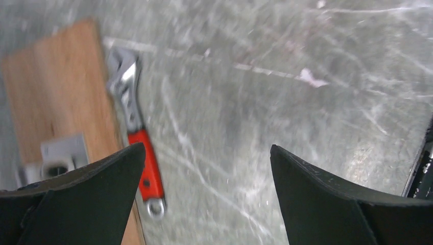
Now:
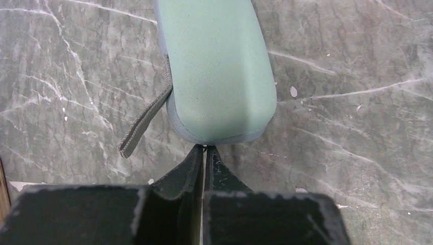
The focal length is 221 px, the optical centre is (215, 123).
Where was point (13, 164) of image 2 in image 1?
[105, 27]
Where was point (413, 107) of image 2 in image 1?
[395, 27]
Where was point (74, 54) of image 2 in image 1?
out of view
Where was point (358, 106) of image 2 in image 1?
[361, 21]
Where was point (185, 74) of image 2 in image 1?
out of view
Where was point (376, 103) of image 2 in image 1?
[373, 21]
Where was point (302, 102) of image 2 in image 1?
[324, 12]
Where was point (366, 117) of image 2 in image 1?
[363, 29]
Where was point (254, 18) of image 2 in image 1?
out of view
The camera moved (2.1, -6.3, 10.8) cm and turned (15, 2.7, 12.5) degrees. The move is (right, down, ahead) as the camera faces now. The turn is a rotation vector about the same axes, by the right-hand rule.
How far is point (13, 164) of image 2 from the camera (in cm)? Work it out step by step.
Match in image 1: (105, 27)
Lens distortion: small
Without the rotation = (105, 27) rotated by (-15, -2.7, -12.5) degrees = (87, 114)
Shift in x = 87 − 13 = 74 px
Pixels from centre = 87 − 215 = -128 px
Depth = (focal length × move right − pixels from centre × move ahead) ÷ shift = (221 × 2.1 − (-128) × 10.8) ÷ 74 = (464.1 − (-1382.4)) ÷ 74 = 1846.5 ÷ 74 = 25.0 cm
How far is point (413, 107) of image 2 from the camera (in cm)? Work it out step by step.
Match in image 1: (395, 27)
Lens distortion: small
Without the rotation = (395, 27) rotated by (-15, -2.7, -12.5) degrees = (348, 61)
Shift in x = 348 − 413 = -65 px
Pixels from centre = 348 − 215 = 133 px
Depth = (focal length × move right − pixels from centre × move ahead) ÷ shift = (221 × 2.1 − 133 × 10.8) ÷ (-65) = (464.1 − 1436.4) ÷ (-65) = -972.3 ÷ (-65) = 15.0 cm
